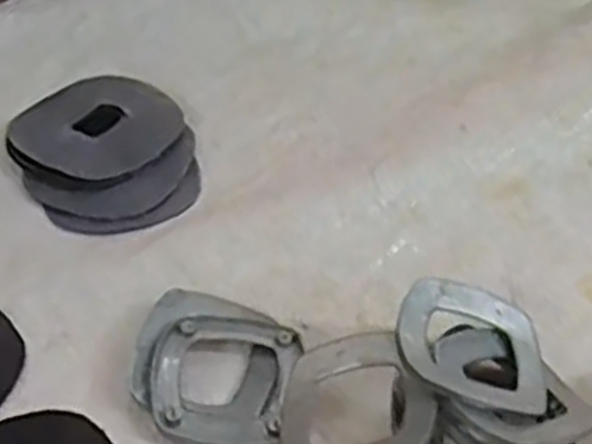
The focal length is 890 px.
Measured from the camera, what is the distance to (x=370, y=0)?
1.858ft

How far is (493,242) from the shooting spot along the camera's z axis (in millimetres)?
422

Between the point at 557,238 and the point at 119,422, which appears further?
the point at 557,238

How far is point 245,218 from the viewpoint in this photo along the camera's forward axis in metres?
0.43

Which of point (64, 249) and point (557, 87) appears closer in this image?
point (64, 249)

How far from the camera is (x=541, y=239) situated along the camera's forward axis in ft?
1.40

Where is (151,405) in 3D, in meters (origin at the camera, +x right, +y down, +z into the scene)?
(-0.057, 0.072, 0.352)

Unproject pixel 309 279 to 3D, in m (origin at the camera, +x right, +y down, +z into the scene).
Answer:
(0.006, 0.027, 0.408)

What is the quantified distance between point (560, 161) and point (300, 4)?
19.9 cm

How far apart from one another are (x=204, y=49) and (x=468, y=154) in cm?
17.1

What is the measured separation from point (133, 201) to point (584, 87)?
0.26 meters

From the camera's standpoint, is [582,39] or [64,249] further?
[582,39]

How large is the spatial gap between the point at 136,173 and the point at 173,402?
134 mm

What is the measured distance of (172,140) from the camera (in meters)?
0.46

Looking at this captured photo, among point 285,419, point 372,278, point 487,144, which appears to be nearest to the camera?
point 285,419

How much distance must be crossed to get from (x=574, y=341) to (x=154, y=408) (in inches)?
7.15

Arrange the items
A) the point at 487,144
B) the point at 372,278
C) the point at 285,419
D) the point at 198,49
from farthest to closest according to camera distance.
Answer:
1. the point at 198,49
2. the point at 487,144
3. the point at 372,278
4. the point at 285,419

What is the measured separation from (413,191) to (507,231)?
4.9 centimetres

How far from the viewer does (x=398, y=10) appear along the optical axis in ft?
1.84

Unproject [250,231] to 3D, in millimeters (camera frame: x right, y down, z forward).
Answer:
(-21, 4, 422)

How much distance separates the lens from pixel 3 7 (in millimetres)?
545

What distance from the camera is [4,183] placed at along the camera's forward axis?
0.44 metres

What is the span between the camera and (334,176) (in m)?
0.45
